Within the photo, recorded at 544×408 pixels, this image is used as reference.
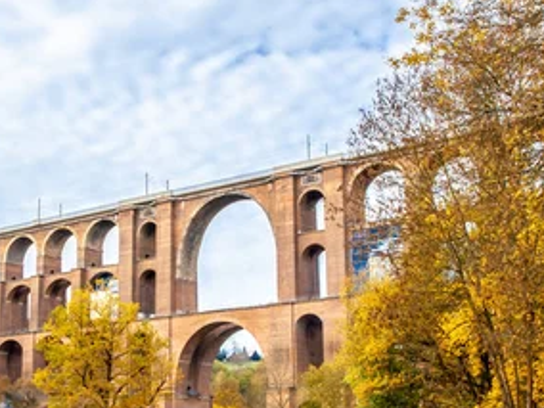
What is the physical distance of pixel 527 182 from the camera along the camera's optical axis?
11182 mm

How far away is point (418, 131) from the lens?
17373 mm

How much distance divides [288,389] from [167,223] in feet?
44.8

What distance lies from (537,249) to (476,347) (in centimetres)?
521

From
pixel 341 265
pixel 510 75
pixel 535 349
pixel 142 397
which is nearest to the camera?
pixel 510 75

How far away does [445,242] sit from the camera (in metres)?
16.8

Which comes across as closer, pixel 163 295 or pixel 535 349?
pixel 535 349

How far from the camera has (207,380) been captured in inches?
2201

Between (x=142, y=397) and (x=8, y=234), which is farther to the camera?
(x=8, y=234)

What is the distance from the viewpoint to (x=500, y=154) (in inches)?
489

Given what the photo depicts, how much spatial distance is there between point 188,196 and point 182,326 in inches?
323

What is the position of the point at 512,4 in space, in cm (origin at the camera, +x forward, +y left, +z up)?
(1105, -272, 226)

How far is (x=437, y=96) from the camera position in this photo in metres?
15.4

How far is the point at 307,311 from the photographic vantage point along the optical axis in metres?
49.5

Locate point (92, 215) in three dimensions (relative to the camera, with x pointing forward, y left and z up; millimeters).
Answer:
(62144, 12431, -764)

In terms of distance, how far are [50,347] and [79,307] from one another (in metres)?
2.03

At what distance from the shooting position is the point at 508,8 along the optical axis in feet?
36.4

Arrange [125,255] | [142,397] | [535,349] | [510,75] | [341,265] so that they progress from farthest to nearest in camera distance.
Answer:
[125,255], [341,265], [142,397], [535,349], [510,75]

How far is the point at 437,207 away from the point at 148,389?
22.1 meters

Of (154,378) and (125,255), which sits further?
(125,255)

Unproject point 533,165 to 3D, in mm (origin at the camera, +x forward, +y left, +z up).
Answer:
(10992, -2980, 421)

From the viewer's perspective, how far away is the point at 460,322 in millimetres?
18097

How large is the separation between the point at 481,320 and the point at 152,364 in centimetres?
2254
